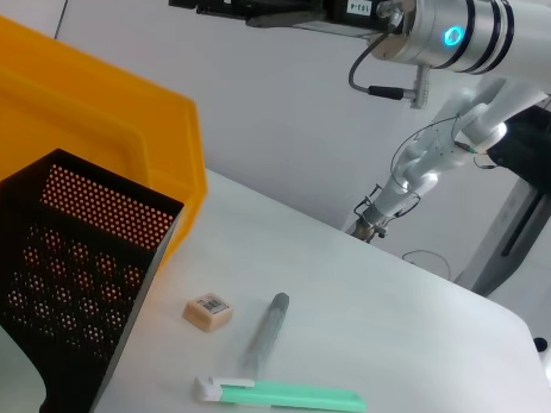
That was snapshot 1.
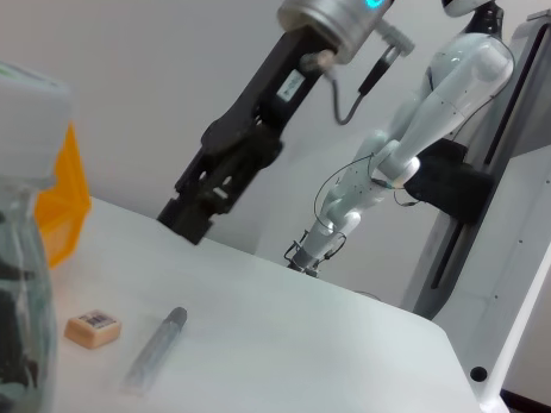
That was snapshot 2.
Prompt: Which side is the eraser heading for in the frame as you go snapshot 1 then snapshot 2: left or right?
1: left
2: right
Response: 1

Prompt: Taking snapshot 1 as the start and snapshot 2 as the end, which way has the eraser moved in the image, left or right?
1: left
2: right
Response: 1

